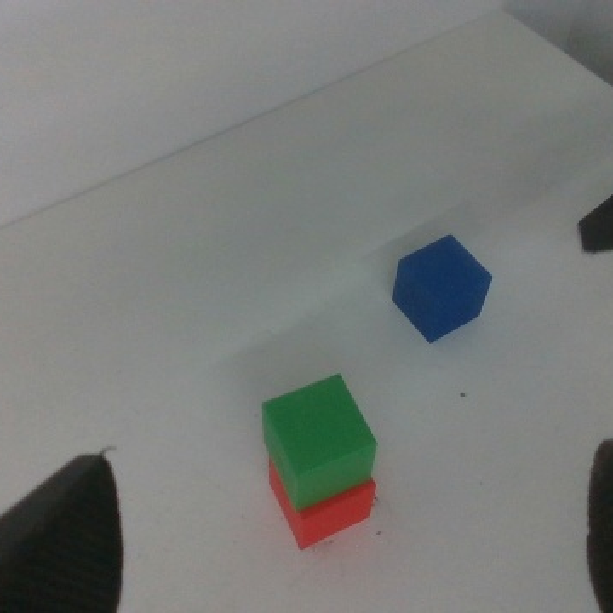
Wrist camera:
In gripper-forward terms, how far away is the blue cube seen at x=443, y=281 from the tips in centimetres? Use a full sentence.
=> The blue cube seen at x=443, y=281 lies ahead of the gripper tips, along the gripper axis, by 42.3 cm.
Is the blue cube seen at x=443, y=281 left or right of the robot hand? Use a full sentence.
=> Relative to my fingers, the blue cube seen at x=443, y=281 is on my right.
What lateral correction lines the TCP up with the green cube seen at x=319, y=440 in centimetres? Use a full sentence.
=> Seen from the wrist camera, the green cube seen at x=319, y=440 is offset from the fingertips by 0.9 cm left.
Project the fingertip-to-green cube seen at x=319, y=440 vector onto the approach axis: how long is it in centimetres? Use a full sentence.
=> The approach depth from the fingertips to the green cube seen at x=319, y=440 is about 26.2 cm.
